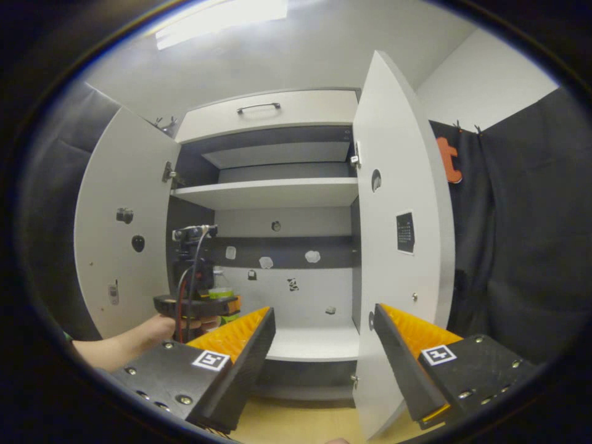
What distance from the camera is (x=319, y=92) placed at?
44.8cm

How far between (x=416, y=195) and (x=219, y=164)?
0.73m

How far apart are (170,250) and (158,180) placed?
0.693 ft

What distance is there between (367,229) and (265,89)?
6.527 ft

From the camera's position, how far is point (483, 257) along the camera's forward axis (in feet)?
2.15

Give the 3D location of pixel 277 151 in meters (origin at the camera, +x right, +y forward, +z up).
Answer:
(-0.067, 0.610, 0.262)

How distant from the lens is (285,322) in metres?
0.65

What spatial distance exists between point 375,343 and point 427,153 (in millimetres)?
318

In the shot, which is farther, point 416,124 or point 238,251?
point 238,251

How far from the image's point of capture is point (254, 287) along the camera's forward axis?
0.68 metres

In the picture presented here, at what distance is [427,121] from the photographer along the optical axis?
0.425 ft

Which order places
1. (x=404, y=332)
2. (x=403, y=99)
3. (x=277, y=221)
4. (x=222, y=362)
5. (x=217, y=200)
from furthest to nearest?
1. (x=277, y=221)
2. (x=217, y=200)
3. (x=403, y=99)
4. (x=404, y=332)
5. (x=222, y=362)

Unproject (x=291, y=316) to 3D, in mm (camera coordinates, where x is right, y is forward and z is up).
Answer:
(-26, 649, -393)

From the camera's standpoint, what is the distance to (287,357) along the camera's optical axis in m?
0.39

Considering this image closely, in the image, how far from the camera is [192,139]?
1.526 feet

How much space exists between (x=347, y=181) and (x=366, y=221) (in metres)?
0.13

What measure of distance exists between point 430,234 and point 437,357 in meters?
0.11

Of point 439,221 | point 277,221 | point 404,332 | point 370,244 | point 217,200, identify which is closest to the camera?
point 404,332

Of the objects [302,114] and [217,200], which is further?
[217,200]

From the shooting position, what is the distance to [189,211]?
560mm

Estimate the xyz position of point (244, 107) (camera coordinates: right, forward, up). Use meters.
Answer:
(-0.154, 0.451, 0.358)

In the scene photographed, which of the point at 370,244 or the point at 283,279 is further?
the point at 283,279

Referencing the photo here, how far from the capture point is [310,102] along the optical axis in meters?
0.44
